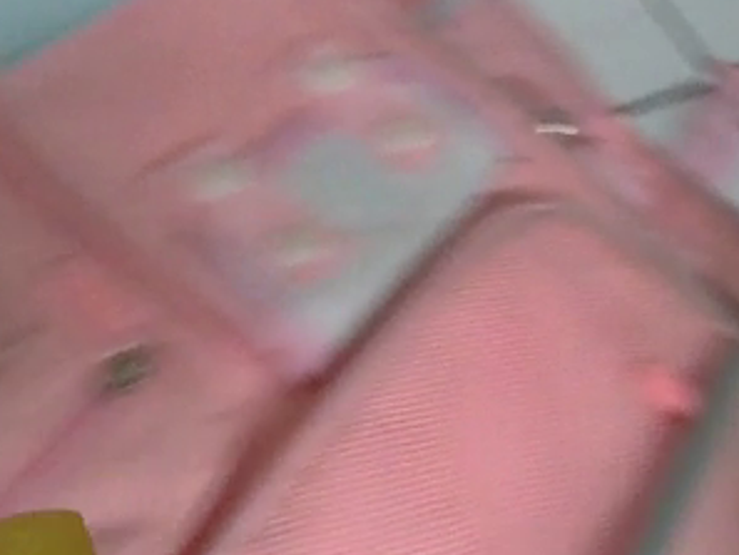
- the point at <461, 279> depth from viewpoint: 31.3 cm
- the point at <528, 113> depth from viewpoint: 37.0 cm
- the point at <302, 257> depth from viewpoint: 31.1 cm
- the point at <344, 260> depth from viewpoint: 31.4 cm
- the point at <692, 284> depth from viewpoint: 33.9 cm
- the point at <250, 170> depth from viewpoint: 32.5 cm
